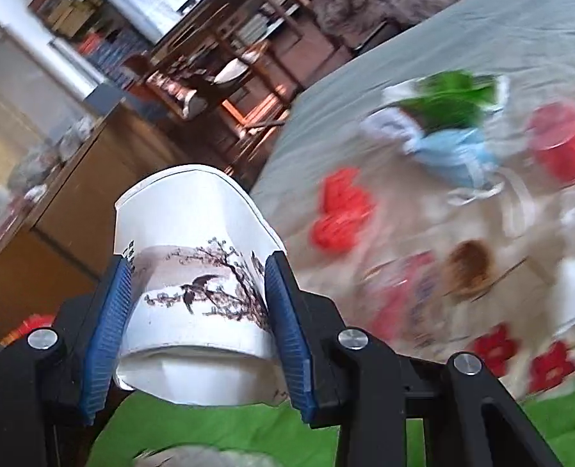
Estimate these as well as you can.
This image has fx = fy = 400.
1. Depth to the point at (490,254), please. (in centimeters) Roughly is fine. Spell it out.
Twenty-one centimetres.
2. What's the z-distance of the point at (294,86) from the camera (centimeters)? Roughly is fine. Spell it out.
One hundred eighty-one centimetres.
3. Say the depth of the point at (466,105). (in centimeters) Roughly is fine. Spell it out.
Twenty-seven centimetres.
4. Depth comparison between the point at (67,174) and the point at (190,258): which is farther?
The point at (67,174).
